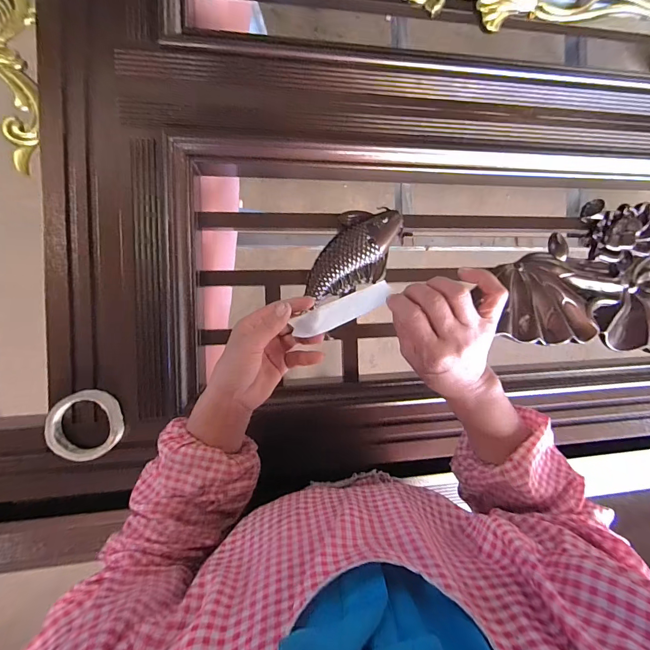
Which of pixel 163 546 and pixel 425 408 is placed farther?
pixel 425 408

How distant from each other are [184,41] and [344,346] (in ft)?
1.716

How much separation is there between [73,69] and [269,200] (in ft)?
2.704

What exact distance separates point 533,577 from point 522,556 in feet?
0.057

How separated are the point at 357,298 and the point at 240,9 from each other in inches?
26.27

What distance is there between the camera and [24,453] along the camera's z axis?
0.560m

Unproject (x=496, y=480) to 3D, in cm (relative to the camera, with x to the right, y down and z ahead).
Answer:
(17.4, 15.6, 36.0)

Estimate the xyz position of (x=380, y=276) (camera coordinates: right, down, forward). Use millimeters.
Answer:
(94, -82, 592)

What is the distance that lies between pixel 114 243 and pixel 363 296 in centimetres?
38.5

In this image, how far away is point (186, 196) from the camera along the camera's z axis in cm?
52.8

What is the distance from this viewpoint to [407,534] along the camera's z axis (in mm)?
294

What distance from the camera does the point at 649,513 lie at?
145.6 centimetres

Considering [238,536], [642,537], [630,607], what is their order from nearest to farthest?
[630,607], [238,536], [642,537]

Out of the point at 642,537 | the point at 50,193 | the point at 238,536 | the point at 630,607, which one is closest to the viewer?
the point at 630,607

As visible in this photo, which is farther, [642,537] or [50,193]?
[642,537]

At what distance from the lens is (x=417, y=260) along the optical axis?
1326 millimetres

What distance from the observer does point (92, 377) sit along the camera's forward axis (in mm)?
527

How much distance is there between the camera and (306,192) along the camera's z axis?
4.315ft

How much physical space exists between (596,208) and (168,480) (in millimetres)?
795

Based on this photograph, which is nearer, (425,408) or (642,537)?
(425,408)

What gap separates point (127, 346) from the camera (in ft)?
1.736

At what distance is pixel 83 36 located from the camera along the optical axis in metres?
0.490

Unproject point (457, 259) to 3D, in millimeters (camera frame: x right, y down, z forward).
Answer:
(479, -237, 1255)
